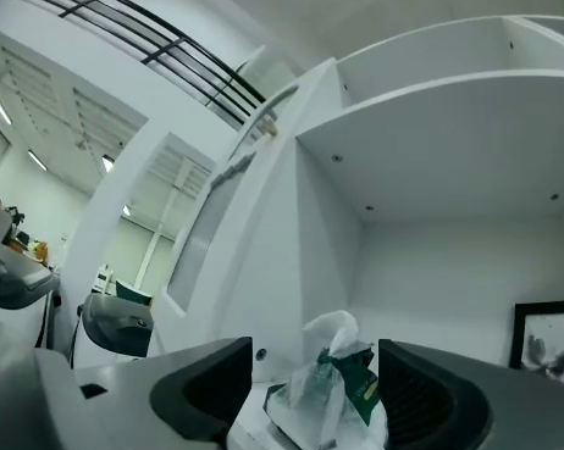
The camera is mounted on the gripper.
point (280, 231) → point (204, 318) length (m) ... 0.120
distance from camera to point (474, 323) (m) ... 0.147
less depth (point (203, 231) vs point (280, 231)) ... point (280, 231)
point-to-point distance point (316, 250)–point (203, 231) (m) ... 0.187
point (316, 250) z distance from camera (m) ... 0.252
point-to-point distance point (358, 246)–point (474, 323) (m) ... 0.241
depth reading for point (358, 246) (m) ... 0.342
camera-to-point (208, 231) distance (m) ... 0.282
